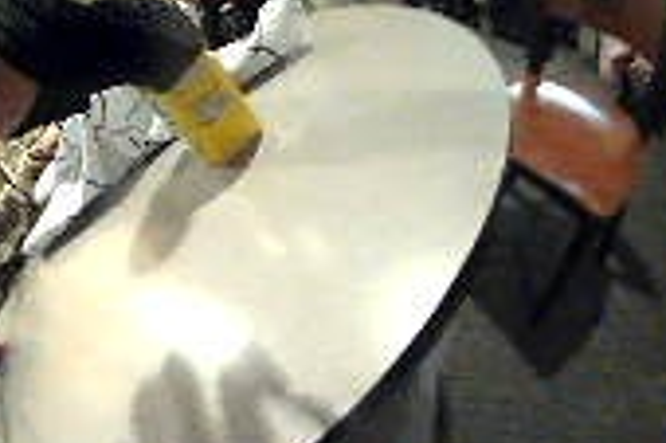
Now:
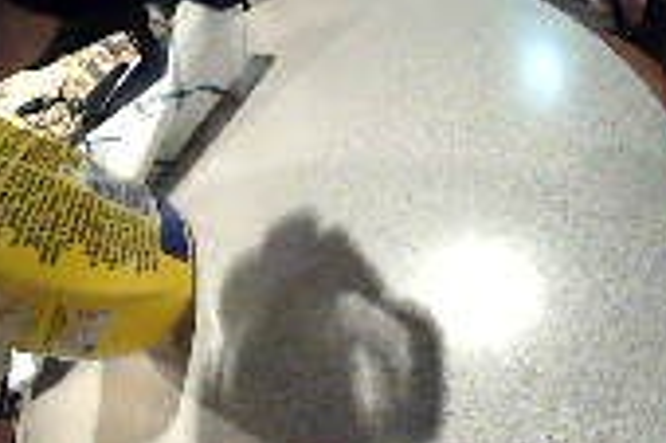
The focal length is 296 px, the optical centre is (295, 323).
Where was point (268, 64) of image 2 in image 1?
[306, 52]
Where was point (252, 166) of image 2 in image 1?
[292, 90]
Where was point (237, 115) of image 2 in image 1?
[279, 76]
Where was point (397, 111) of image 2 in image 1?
[372, 71]
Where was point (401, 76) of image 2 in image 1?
[379, 59]
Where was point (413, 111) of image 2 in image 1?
[379, 71]
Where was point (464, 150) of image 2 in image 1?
[395, 81]
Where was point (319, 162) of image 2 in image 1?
[330, 87]
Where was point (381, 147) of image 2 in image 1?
[360, 81]
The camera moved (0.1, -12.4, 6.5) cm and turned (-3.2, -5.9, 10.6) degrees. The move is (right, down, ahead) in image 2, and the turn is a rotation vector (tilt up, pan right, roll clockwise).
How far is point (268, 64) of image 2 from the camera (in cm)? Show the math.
Match in image 1: (306, 52)
Lens distortion: too large to triangulate
Depth by eye ≈ 14.6 cm
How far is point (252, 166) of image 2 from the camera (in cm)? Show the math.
Match in image 1: (292, 90)
Lens distortion: too large to triangulate
Depth by eye ≈ 11.9 cm
